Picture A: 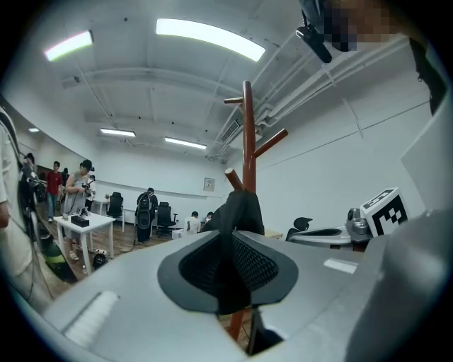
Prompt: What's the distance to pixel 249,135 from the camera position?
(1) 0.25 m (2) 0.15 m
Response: 1

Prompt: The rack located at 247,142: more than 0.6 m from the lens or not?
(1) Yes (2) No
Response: 2

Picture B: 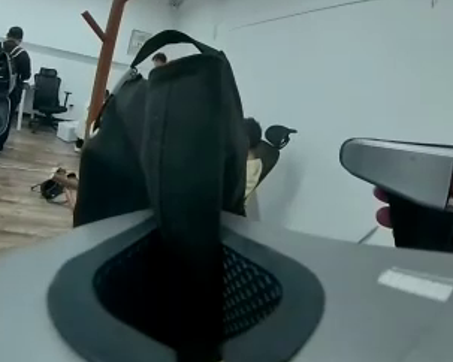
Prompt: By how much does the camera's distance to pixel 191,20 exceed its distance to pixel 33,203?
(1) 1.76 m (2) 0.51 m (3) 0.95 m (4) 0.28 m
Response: 1

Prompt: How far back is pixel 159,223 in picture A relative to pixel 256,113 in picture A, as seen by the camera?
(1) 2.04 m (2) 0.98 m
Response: 2

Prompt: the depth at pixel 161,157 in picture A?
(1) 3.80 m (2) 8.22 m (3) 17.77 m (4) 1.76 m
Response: 1

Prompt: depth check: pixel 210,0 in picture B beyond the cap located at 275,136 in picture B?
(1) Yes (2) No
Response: 1

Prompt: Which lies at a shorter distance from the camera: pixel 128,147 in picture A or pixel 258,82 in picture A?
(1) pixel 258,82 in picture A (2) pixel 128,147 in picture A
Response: 1

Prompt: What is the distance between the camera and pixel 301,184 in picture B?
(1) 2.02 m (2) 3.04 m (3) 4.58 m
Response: 1

